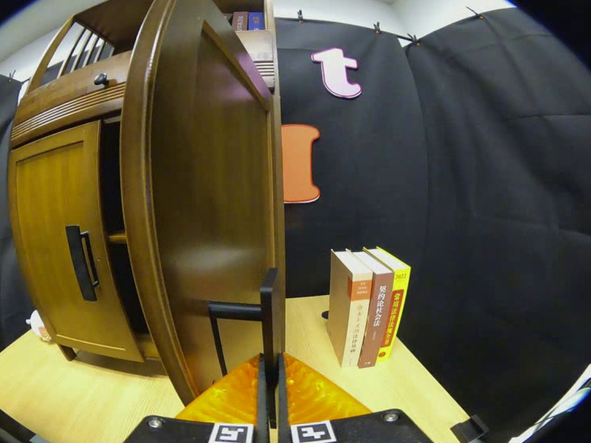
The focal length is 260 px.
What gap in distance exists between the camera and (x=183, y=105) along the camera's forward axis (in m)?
0.102

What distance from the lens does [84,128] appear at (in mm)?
201

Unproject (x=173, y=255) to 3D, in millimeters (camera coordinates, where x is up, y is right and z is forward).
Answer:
(-17, -54, 103)

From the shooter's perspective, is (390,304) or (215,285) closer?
(215,285)

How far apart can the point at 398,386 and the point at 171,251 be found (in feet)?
1.130

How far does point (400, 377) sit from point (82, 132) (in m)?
0.546

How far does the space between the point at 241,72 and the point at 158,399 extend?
0.420 meters

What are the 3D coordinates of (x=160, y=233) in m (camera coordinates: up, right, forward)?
(-0.005, -0.056, 0.095)

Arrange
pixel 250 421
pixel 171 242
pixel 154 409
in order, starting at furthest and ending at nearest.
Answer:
pixel 154 409
pixel 171 242
pixel 250 421

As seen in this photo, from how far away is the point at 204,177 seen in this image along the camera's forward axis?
12.7cm

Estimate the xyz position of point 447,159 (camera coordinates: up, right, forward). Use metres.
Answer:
(0.255, 0.546, 0.771)

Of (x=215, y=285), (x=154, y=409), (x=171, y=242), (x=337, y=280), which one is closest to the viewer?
(x=171, y=242)

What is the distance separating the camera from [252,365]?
11.3 cm

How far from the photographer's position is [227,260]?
15.5 cm

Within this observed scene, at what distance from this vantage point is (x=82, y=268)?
0.642 feet

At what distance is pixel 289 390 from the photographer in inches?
3.53

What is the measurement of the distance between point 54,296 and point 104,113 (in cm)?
27.9

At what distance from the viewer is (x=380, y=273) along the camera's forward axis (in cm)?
28.9

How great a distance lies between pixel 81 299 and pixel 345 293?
0.348 meters

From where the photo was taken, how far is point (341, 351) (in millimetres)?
323

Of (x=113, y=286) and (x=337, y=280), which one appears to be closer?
(x=113, y=286)

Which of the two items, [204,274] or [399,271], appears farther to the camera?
[399,271]

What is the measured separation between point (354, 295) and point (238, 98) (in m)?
0.270
